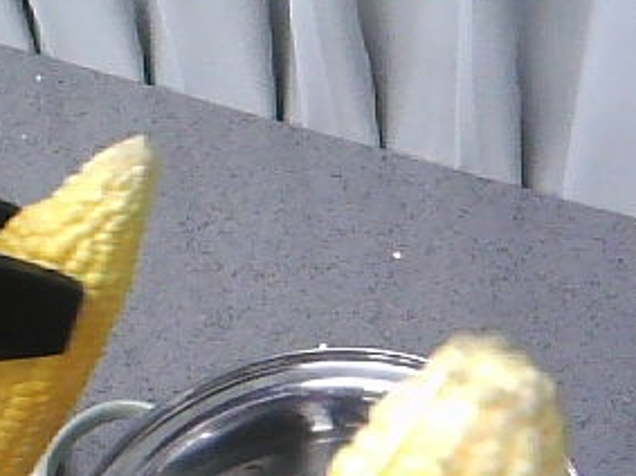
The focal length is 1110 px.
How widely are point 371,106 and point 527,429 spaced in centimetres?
75.5

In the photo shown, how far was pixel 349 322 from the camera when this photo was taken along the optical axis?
0.729m

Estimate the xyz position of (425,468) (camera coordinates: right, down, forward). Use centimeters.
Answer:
(1.0, 2.1, 9.7)

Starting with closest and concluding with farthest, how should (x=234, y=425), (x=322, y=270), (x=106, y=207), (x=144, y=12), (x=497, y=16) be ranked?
(x=106, y=207) → (x=234, y=425) → (x=497, y=16) → (x=322, y=270) → (x=144, y=12)

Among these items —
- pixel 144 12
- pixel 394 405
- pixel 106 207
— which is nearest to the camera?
pixel 394 405

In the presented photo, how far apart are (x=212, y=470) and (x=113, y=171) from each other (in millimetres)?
251

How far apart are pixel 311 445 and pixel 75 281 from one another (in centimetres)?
24.8

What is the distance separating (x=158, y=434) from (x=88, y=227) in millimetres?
227

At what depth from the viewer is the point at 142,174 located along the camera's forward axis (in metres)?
0.303

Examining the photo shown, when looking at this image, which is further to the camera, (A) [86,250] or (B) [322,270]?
(B) [322,270]

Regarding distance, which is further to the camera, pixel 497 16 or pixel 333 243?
pixel 333 243

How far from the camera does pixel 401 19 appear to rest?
0.795 metres

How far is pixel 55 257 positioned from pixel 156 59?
0.676 m

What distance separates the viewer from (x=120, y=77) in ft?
3.176

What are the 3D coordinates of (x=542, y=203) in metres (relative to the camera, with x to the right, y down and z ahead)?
(0.163, -0.025, 0.799)

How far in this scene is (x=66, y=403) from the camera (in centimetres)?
32.1

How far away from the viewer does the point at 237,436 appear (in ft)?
1.685

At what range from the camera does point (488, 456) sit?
97 millimetres

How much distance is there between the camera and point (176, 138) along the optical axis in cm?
89.8

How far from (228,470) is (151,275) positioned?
28.4 centimetres

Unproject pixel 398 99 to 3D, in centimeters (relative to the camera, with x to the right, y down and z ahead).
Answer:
(6.1, -10.4, 83.7)

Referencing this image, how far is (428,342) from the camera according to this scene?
707 mm

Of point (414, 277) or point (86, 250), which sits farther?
point (414, 277)
